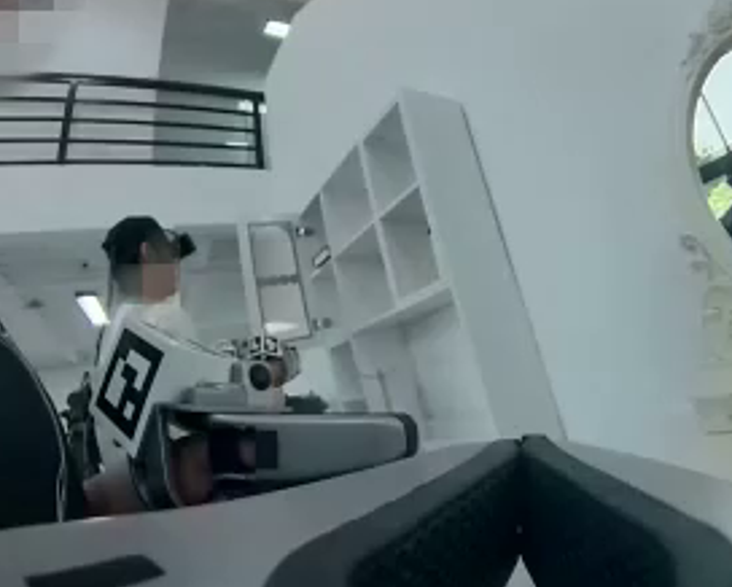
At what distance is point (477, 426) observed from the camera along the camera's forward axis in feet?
4.307

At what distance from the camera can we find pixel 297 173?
8.799 feet

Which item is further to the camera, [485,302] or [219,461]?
[485,302]

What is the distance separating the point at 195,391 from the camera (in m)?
0.236

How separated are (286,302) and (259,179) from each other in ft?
5.587

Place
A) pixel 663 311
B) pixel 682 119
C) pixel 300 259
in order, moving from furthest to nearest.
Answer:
1. pixel 300 259
2. pixel 663 311
3. pixel 682 119

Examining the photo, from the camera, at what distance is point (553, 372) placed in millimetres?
1108

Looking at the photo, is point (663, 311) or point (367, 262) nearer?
point (663, 311)

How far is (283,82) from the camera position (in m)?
2.922

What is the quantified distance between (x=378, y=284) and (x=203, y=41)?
11.699 ft

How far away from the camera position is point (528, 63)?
3.365 ft

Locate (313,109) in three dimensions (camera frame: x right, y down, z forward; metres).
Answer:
(-0.364, -1.099, 2.416)

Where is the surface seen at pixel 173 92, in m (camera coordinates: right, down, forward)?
(-1.770, -1.654, 3.404)

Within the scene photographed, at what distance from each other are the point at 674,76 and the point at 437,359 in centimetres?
116.2

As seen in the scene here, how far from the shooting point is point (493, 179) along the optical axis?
3.996 feet

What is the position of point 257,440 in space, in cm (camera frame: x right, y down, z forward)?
(-5.6, 7.2, 20.8)

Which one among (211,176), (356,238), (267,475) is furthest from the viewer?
(211,176)

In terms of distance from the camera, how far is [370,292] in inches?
65.61

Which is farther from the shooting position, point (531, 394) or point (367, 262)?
point (367, 262)

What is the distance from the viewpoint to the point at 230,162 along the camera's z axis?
134.73 inches

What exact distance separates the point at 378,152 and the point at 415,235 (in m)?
0.337

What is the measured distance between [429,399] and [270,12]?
427.2cm

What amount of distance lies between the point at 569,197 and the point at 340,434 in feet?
3.298
